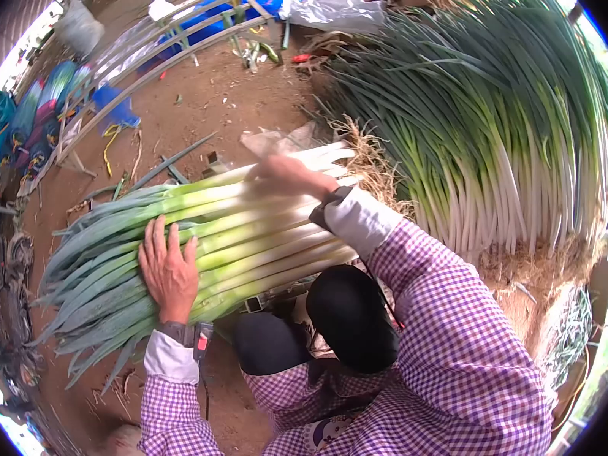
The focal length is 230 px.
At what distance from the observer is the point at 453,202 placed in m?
0.656

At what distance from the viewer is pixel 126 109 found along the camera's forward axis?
950 millimetres

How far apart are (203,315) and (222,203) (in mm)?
210

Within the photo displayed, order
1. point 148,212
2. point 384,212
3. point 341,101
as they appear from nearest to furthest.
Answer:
point 384,212
point 148,212
point 341,101

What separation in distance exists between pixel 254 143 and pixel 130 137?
77.0 cm

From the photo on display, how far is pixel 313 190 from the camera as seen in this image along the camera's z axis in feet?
1.172

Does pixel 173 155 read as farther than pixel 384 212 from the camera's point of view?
Yes

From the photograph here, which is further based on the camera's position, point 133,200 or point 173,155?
point 173,155

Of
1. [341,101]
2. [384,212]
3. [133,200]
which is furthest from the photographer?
[341,101]

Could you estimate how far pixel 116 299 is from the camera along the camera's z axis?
0.317m

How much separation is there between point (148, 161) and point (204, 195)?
817mm

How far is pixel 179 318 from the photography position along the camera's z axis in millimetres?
316

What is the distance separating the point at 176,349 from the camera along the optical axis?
26.9 centimetres

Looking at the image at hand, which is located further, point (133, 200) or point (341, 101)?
point (341, 101)

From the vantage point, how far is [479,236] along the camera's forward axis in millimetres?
553

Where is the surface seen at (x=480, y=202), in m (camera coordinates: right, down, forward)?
(0.526, -0.069, 0.548)

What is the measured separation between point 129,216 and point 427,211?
2.716 feet

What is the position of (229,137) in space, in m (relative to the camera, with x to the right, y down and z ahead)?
(-0.312, -0.384, 0.900)

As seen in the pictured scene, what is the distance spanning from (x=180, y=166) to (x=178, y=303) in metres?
0.771

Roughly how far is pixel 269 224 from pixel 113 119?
1.378 m

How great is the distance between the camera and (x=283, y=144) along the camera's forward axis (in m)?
0.853

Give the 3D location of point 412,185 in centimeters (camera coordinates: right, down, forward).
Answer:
(37.7, -14.3, 74.2)

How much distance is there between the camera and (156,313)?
0.338m
